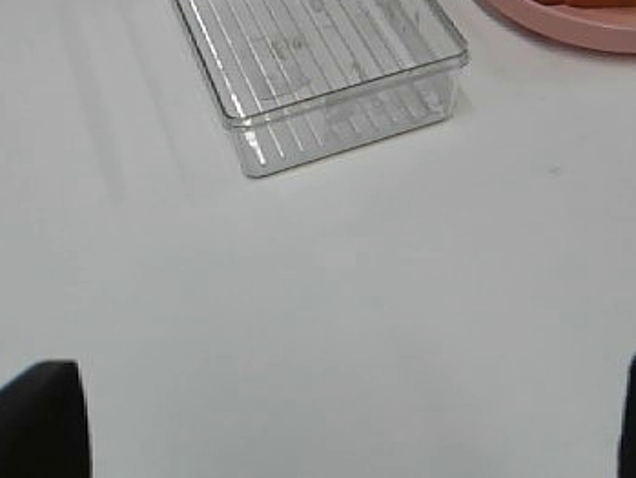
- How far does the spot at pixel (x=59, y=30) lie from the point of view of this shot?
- 55.8 centimetres
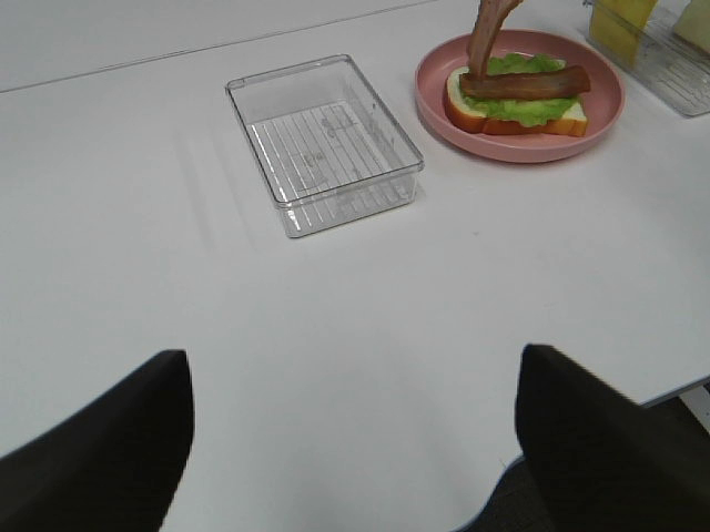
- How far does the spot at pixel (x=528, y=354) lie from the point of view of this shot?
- 11.5 centimetres
